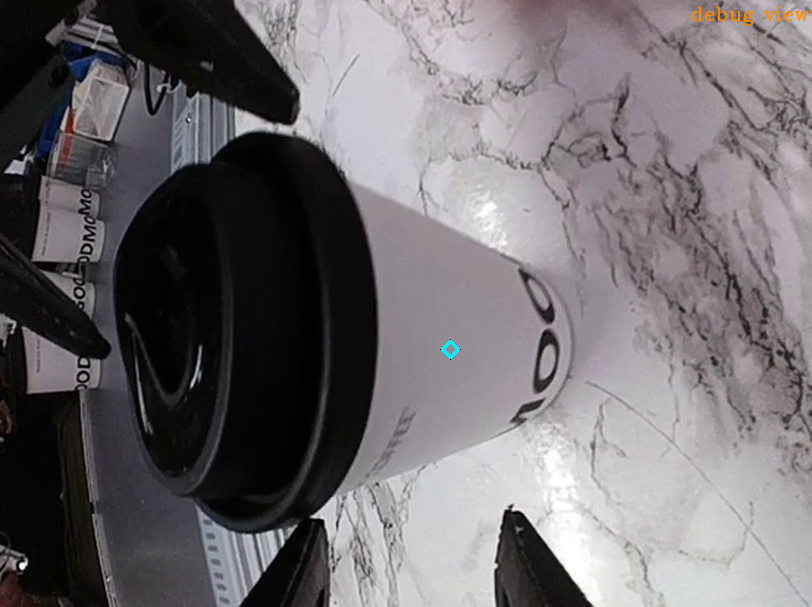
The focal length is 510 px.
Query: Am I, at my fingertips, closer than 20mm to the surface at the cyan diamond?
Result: no
